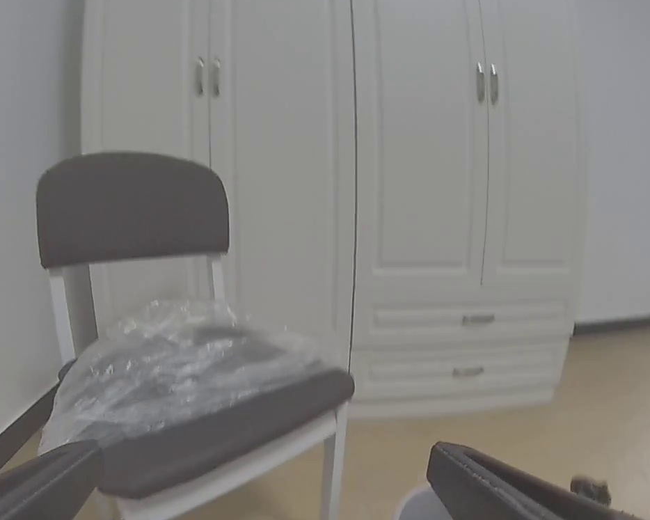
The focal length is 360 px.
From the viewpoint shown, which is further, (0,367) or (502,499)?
(0,367)

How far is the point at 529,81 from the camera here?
0.986 m

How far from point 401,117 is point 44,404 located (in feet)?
4.755

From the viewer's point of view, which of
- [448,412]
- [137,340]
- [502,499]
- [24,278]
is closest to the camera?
[502,499]

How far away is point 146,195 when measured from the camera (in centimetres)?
61.5

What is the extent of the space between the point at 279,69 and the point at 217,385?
2.730ft

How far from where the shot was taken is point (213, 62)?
2.892 feet

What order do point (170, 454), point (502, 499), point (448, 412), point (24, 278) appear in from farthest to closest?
point (448, 412)
point (24, 278)
point (170, 454)
point (502, 499)

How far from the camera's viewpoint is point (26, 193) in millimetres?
901

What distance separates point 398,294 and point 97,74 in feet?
3.576

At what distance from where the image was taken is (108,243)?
563 mm

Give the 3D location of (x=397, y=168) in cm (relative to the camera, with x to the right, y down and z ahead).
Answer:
(20.4, -25.2, 99.0)

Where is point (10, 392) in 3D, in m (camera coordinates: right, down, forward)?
(-0.922, 0.398, 0.780)

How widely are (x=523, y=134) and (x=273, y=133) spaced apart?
0.743 metres

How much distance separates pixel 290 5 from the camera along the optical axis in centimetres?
87.8

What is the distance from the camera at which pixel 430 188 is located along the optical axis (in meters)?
1.011

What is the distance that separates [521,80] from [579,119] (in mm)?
245

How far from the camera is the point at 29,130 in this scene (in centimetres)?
89.2

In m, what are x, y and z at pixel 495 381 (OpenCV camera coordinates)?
(0.585, 0.400, 1.152)

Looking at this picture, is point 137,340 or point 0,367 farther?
point 0,367

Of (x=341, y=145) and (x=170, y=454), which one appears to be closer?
(x=170, y=454)

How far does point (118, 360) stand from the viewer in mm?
400

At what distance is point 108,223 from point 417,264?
0.810m
